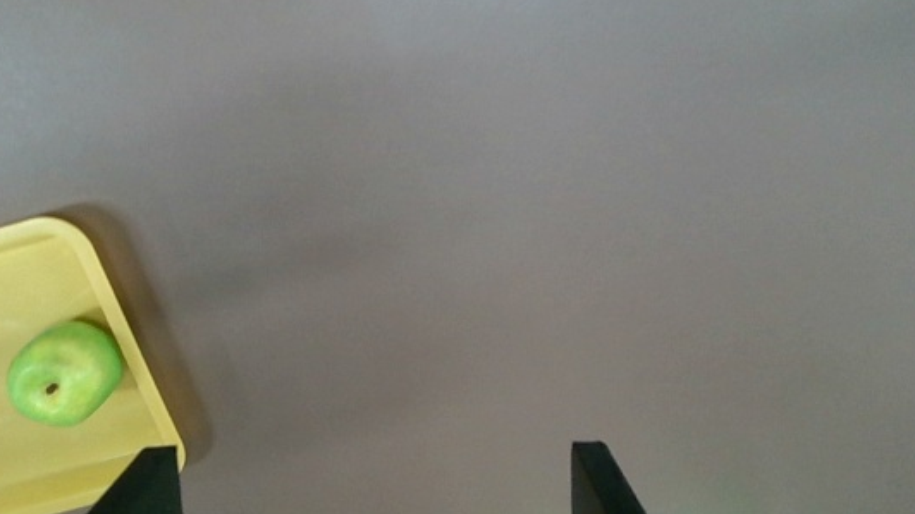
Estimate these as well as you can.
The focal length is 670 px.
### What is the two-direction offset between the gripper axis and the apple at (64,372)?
26.2 centimetres left / 10.3 centimetres down

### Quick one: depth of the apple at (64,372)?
51.3 centimetres

